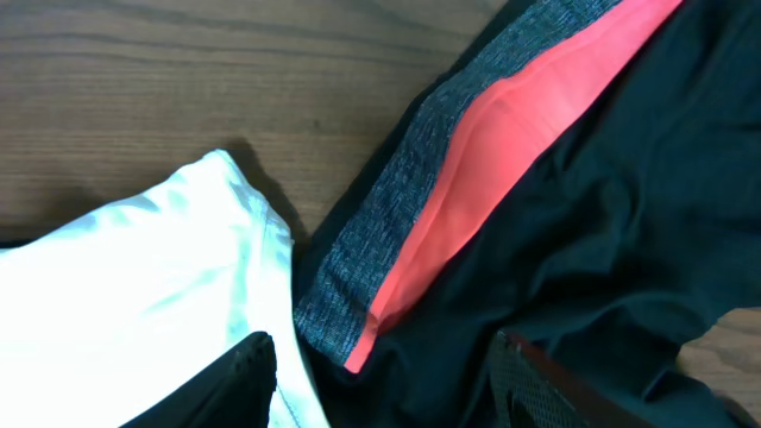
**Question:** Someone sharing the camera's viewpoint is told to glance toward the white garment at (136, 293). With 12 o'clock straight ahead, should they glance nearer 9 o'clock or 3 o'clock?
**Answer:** 9 o'clock.

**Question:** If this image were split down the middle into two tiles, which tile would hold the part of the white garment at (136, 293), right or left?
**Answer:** Left.

